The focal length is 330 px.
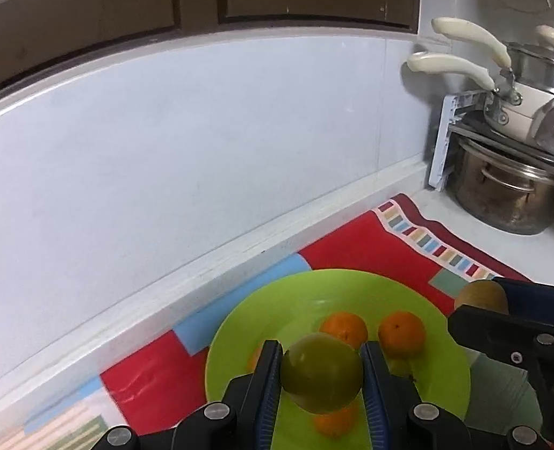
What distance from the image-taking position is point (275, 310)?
0.966ft

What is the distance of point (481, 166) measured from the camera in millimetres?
381

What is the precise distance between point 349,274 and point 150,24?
0.987 feet

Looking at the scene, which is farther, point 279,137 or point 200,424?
point 279,137

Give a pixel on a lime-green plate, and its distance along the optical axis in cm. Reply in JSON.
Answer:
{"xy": [271, 310], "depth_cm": 29.3}

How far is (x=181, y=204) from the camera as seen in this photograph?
0.262m

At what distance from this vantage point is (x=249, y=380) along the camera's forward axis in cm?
9.2

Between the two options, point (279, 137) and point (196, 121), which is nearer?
point (196, 121)

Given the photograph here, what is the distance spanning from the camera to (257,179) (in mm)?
303

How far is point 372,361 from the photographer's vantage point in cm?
9.5

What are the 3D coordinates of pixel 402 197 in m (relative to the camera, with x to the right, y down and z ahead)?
(0.171, -0.040, 0.430)

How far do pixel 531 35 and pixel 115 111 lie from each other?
560 mm

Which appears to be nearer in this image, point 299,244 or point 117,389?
point 117,389

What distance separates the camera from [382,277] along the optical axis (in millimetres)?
309

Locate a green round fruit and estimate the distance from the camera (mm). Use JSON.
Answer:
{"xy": [322, 373], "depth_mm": 94}

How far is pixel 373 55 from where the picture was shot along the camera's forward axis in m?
0.321

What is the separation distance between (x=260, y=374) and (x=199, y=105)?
7.99 inches

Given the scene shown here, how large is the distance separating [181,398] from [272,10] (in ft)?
1.220

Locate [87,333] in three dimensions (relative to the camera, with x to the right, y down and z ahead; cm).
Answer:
(-16.5, 8.5, 23.8)
